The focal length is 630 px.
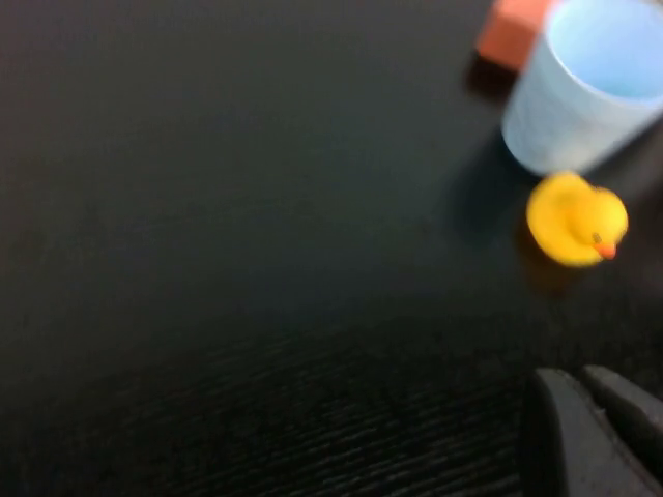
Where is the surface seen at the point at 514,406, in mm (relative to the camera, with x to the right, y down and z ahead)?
(86, 73, 303)

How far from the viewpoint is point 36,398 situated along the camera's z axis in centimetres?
28.6

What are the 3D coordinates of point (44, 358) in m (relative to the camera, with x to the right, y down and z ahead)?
(-0.135, 0.048, 0.295)

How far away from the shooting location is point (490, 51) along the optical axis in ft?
1.321

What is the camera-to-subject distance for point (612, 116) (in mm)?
297

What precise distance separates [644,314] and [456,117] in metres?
0.153

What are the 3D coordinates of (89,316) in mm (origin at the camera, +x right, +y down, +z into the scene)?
(-118, 30, 306)

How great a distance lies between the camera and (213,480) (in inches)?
10.92

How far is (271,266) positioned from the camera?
0.324 metres

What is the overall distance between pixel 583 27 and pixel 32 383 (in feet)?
1.043

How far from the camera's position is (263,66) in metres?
0.387

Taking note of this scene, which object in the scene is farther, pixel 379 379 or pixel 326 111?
pixel 326 111

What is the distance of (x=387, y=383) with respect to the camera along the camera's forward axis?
0.994 ft

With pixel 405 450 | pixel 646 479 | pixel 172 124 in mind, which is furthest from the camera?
pixel 172 124

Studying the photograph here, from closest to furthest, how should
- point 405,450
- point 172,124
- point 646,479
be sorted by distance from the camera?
1. point 646,479
2. point 405,450
3. point 172,124

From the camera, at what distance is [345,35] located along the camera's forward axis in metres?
0.407

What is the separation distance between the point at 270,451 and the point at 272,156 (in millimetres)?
161

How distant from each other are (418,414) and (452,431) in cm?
1.7

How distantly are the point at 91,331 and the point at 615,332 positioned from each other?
0.261 m

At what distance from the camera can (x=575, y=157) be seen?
0.343 meters

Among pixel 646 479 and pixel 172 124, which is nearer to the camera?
pixel 646 479

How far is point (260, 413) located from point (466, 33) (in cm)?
28.2

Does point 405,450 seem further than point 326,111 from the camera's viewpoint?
No
